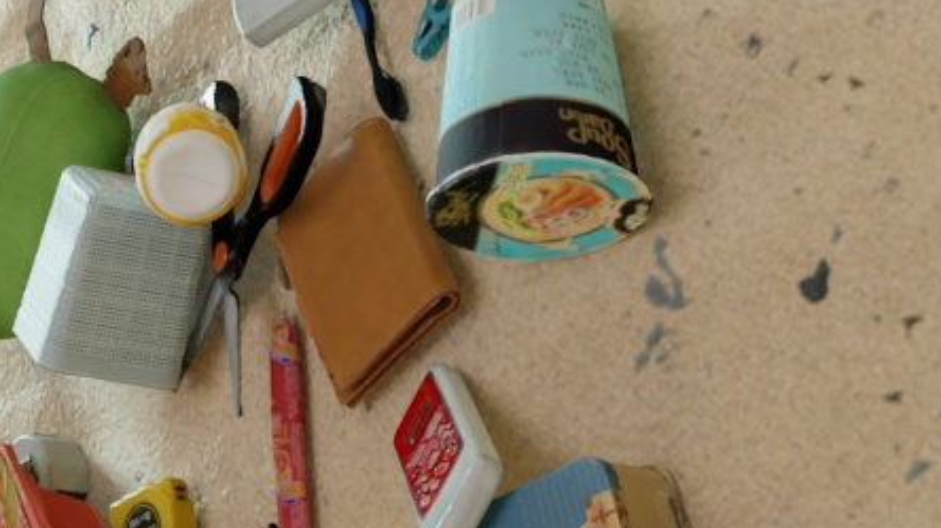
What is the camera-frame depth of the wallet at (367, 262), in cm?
108.2
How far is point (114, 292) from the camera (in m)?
1.13
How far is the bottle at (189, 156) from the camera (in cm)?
112.8
